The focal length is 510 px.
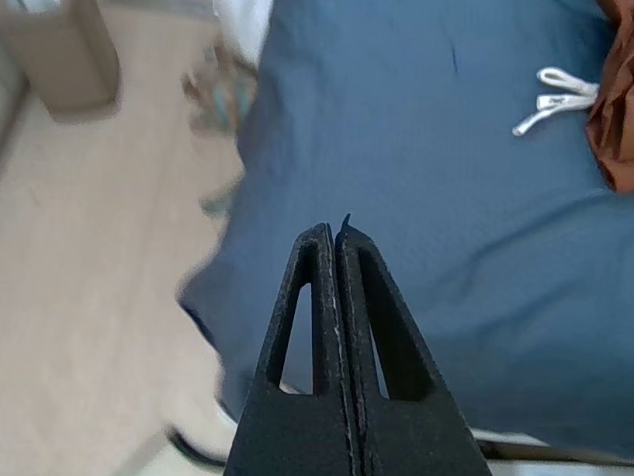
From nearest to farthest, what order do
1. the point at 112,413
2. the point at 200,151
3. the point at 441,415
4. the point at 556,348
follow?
the point at 441,415 → the point at 556,348 → the point at 112,413 → the point at 200,151

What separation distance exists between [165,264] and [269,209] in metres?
0.636

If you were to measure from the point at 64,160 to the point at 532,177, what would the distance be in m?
0.992

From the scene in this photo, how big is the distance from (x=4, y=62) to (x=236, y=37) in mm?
502

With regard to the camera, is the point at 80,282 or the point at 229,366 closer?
the point at 229,366

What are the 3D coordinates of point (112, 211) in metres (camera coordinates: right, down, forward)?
(-0.441, -0.056, 1.050)

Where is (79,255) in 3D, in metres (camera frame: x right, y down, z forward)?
(-0.493, 0.036, 1.005)

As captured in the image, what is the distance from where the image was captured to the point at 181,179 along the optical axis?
1.093m

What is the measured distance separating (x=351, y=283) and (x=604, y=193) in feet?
1.374

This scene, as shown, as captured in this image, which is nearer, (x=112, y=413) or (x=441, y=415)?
(x=441, y=415)

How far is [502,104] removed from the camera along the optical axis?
478mm

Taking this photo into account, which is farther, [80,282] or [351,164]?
[80,282]

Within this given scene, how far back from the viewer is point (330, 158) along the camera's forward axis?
448 mm

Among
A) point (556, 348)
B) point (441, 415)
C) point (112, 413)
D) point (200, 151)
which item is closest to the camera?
point (441, 415)

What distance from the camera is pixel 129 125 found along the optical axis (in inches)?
44.75

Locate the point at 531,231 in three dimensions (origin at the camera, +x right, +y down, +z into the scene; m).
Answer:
(0.177, -0.005, 0.430)

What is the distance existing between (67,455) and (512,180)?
866 mm

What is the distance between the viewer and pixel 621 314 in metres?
0.416

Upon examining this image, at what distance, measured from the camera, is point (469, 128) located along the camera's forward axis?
0.465 metres

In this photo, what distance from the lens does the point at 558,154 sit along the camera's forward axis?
1.505 ft

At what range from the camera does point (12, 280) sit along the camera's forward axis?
0.975 meters

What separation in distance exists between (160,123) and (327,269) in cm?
113.2

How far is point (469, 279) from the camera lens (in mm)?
419
